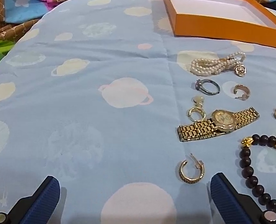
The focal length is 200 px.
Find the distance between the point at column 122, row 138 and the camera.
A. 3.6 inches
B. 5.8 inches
B
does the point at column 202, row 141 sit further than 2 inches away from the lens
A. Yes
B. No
A
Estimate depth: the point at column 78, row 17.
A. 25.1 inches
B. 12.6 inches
B
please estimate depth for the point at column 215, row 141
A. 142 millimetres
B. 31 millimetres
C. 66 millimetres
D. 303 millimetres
A
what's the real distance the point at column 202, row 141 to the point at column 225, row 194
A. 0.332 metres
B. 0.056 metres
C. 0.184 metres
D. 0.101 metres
B
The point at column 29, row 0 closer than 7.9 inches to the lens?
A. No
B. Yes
A
